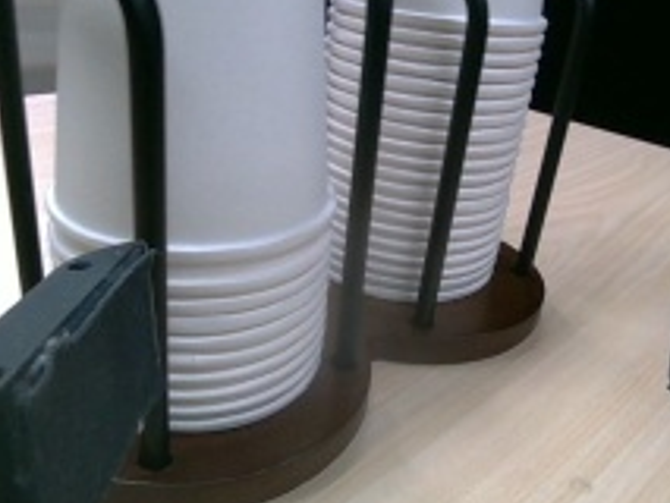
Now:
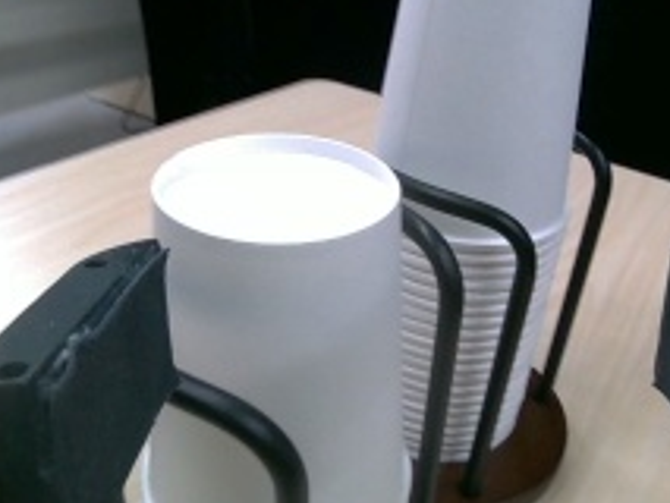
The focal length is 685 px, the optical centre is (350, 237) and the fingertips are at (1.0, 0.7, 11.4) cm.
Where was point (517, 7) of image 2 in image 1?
out of view
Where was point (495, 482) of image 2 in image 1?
[451, 323]
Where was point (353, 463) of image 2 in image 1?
[274, 147]
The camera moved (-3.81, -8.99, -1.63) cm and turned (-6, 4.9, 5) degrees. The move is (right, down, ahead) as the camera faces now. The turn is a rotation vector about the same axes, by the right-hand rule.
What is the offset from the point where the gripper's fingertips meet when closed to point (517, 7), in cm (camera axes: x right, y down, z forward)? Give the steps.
Same point in image 1: out of view, so can't triangulate
Depth by eye ≈ 18.6 cm
Right of the camera = (x - centre x) × depth / focal length = (517 - 350) × 18.6 / 685 = 4.5 cm
Down from the camera = (y - centre y) × depth / focal length = (7 - 237) × 18.6 / 685 = -6.2 cm
Offset = (right, down, depth) - fingertips = (4.5, -6.2, 18.6) - (1.0, 0.7, 11.4) = (3.5, -6.9, 7.2) cm
Between the fingers? no
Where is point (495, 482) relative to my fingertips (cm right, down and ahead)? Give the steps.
Same point in image 1: (451, 323)
Lens distortion: small
Without the rotation = (451, 323) rotated by (6, -4.9, -5) degrees = (395, 244)
Parallax in y = 244 - 482 = -238 px
Pixels from centre = 244 - 237 = 7 px
Depth = (focal length × move down - pixels from centre × move ahead) / parallax = (685 × (-8.99) - 7 × (-1.63)) / (-238) = (-6158.15 - (-11.41)) / (-238) = -6146.74 / (-238) = 25.8 cm
Right of the camera = (x - centre x) × depth / focal length = (495 - 350) × 25.8 / 685 = 5.5 cm
Down from the camera = (y - centre y) × depth / focal length = (482 - 237) × 25.8 / 685 = 9.2 cm
Offset = (right, down, depth) - fingertips = (5.5, 9.2, 25.8) - (1.0, 0.7, 11.4) = (4.5, 8.5, 14.4) cm
Between the fingers? no
